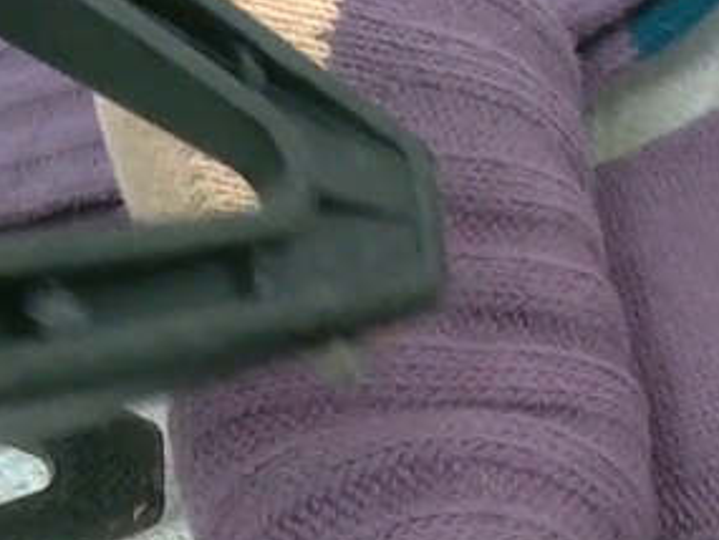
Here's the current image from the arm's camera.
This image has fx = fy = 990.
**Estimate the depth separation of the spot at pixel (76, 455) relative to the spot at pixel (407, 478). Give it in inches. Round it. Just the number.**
2

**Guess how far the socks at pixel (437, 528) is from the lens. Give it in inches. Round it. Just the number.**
3

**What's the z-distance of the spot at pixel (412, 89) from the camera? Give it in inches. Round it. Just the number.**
4

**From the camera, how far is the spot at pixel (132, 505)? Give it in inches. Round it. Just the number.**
5

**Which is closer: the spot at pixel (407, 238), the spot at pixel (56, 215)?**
spot at pixel (407, 238)

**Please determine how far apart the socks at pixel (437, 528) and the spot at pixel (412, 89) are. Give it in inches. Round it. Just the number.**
2

